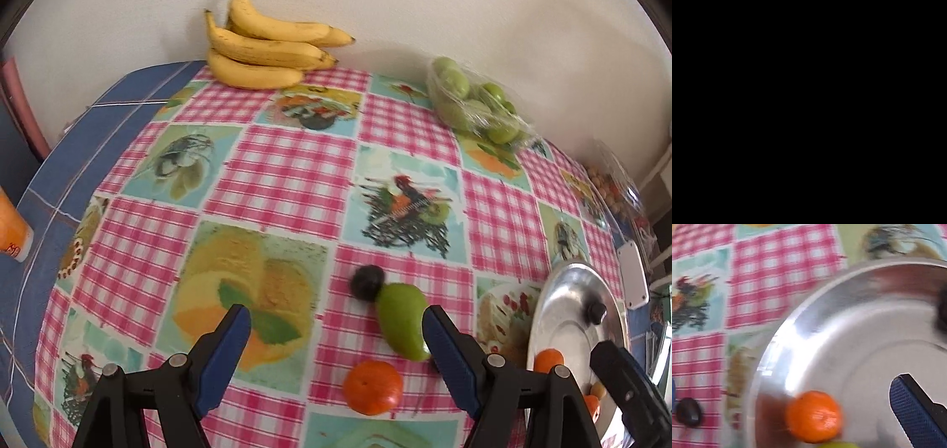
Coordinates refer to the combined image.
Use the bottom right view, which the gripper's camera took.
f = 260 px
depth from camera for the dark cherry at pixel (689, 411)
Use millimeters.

I'd estimate 192 mm.

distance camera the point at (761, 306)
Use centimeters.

The point at (761, 306) sits about 24.8 cm away.

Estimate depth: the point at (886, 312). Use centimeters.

I'd estimate 21.6 cm.

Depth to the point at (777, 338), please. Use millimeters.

Its depth is about 192 mm.

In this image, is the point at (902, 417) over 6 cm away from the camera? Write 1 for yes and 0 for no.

1

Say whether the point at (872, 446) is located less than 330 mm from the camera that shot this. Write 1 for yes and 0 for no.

1

